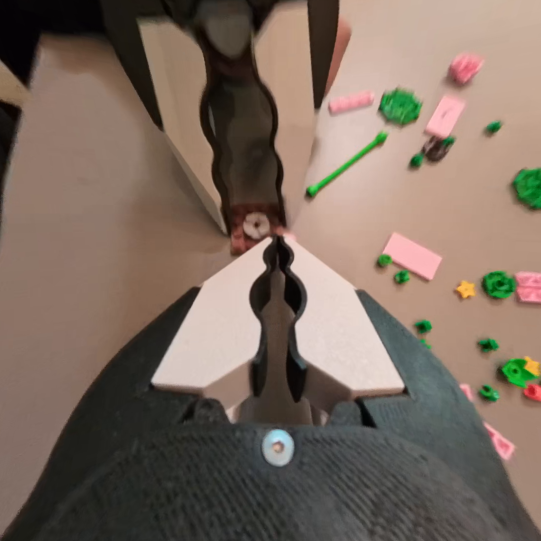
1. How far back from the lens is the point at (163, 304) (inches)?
Close to 6.5 in.
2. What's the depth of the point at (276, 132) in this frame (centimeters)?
The point at (276, 132) sits about 13.1 cm away.
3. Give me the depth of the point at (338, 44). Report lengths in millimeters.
Its depth is about 139 mm.
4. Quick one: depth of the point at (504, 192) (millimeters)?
Its depth is about 168 mm.
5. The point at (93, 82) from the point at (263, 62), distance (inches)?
It's about 6.4 in.
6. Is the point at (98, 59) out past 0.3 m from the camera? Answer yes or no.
No.
